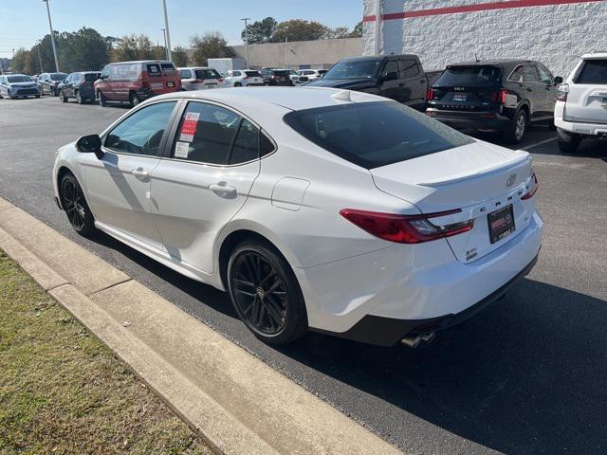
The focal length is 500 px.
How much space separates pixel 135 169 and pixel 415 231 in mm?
2545

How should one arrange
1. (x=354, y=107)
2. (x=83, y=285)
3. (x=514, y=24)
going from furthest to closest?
(x=514, y=24), (x=83, y=285), (x=354, y=107)

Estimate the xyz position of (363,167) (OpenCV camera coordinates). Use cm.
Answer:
(33, -33, 275)

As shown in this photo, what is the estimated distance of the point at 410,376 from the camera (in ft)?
9.75

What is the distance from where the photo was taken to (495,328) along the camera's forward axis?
345 centimetres

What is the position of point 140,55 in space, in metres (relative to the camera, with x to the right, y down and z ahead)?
(-24.97, -26.43, 77.25)

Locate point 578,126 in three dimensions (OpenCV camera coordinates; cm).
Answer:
(460, -169, 842)

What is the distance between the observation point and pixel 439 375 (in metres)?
2.97

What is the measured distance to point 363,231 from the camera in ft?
8.30

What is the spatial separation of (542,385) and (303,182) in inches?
70.0

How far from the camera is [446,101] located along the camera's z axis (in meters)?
9.91

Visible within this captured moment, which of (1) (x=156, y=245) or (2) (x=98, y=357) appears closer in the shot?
(2) (x=98, y=357)

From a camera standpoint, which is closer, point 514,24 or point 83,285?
point 83,285

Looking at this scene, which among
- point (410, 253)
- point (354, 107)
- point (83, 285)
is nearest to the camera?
point (410, 253)

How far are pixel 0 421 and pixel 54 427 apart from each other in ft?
0.98

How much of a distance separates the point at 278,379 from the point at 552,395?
4.99 ft

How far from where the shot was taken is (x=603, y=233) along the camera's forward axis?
203 inches

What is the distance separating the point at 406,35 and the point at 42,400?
65.6ft

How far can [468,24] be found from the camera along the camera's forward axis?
18.2m

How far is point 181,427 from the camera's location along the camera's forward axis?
2.52 m

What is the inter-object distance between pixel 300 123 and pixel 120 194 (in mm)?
2003

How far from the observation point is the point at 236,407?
2699mm

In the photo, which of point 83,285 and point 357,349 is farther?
point 83,285
